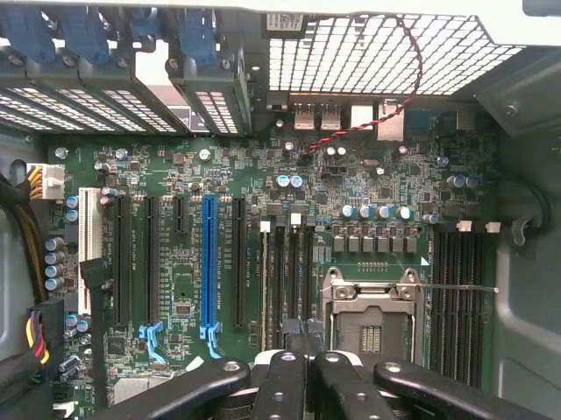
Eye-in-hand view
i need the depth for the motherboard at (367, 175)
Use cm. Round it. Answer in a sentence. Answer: The range from the camera to the motherboard at (367, 175) is 25 cm.
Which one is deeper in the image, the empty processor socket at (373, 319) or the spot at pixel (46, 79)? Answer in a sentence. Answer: Looking at the spot at pixel (46, 79) and the empty processor socket at (373, 319), the one further back is the empty processor socket at (373, 319).
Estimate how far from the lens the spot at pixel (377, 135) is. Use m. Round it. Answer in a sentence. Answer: Seen from the camera, the spot at pixel (377, 135) lies at a depth of 0.22 m.
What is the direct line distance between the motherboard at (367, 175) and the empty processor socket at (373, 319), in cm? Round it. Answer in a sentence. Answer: A string stretched from the motherboard at (367, 175) to the empty processor socket at (373, 319) would measure 10 cm.
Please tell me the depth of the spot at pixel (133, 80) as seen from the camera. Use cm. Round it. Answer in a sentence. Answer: The spot at pixel (133, 80) lies at roughly 14 cm from the camera.
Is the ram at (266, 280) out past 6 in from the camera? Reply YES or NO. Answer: YES
